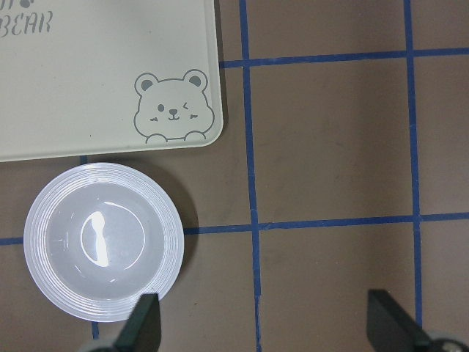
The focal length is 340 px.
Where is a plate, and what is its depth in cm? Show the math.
Location: (105, 235)
Endpoints: (34, 280), (172, 202)
Apparent span = √((172 - 34)² + (280 - 202)²) = 159 px
Actual span ≈ 22.1 cm
Depth = focal length × actual span / apparent span = 340 × 22.1 / 159 = 47.3 cm
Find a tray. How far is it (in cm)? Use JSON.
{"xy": [103, 76], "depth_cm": 48.6}
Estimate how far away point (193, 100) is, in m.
0.488
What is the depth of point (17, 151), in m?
0.491
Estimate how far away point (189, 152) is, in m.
0.494
